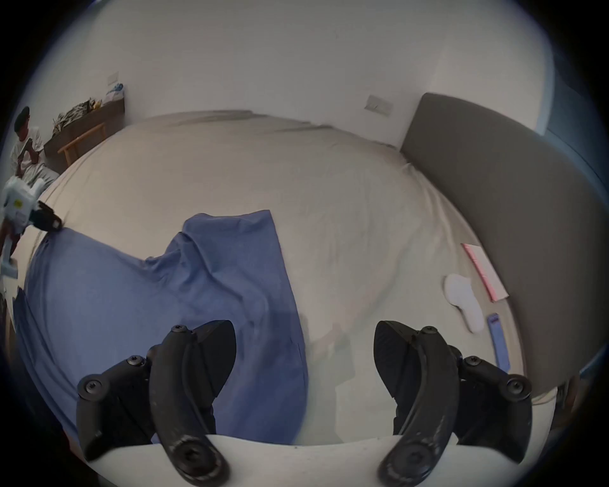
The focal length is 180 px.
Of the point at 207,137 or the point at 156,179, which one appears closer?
the point at 156,179

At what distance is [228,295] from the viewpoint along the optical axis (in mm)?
205

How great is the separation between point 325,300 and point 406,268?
0.18m

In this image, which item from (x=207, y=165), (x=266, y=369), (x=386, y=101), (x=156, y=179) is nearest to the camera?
(x=266, y=369)

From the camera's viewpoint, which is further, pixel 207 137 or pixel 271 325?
pixel 207 137

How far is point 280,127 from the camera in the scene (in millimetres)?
769

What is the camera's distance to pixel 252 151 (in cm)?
50.2

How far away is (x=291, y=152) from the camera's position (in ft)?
1.79

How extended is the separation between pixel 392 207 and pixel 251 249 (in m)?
0.38

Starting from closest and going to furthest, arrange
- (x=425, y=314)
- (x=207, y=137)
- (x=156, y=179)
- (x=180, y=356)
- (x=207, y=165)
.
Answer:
(x=180, y=356), (x=425, y=314), (x=156, y=179), (x=207, y=165), (x=207, y=137)

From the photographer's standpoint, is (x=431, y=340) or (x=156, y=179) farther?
(x=156, y=179)

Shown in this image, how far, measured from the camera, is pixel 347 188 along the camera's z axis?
448mm

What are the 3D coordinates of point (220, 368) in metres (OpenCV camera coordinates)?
(-0.045, 0.067, 0.076)

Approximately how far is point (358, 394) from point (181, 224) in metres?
0.36

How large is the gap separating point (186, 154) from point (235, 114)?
643 mm

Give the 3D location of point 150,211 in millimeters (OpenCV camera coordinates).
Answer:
(-298, -63, 264)

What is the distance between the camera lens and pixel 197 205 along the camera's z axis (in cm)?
29.8

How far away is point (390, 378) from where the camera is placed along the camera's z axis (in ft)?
0.23

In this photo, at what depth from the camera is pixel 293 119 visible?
3.195 feet

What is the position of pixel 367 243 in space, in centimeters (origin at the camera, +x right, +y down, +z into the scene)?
(11.6, 0.0, 32.2)

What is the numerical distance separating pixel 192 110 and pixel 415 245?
1491 mm

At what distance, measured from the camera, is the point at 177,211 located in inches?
10.94

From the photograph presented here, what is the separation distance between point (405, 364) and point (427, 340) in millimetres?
15
